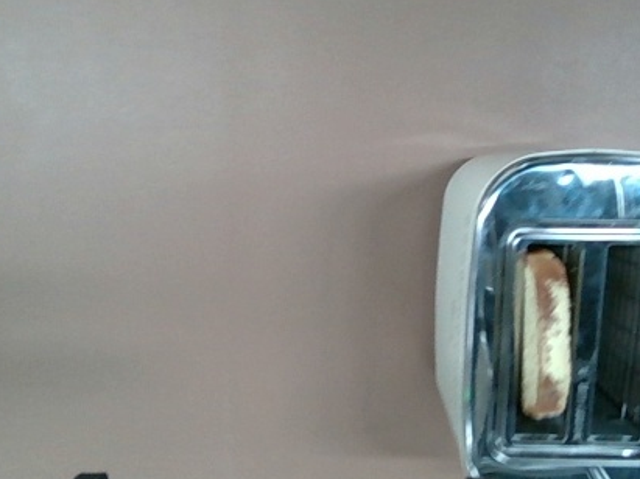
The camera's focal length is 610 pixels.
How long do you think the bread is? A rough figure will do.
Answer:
close to 0.12 meters
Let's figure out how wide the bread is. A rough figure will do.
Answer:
Around 0.03 meters, I'd say.
